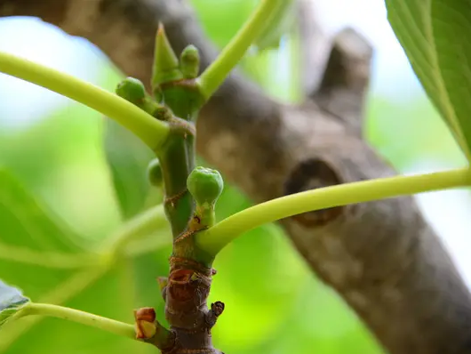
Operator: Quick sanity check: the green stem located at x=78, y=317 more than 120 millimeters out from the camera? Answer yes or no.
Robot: Yes
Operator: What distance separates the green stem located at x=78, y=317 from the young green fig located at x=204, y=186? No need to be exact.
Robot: 48 millimeters
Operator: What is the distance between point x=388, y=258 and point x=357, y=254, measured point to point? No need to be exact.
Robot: 11 millimeters
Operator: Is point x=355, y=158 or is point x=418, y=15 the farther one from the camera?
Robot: Point x=355, y=158
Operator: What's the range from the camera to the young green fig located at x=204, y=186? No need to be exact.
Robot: 232 millimeters
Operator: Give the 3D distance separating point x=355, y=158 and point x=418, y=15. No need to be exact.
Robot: 114 millimeters
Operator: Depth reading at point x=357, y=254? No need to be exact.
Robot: 342 millimeters
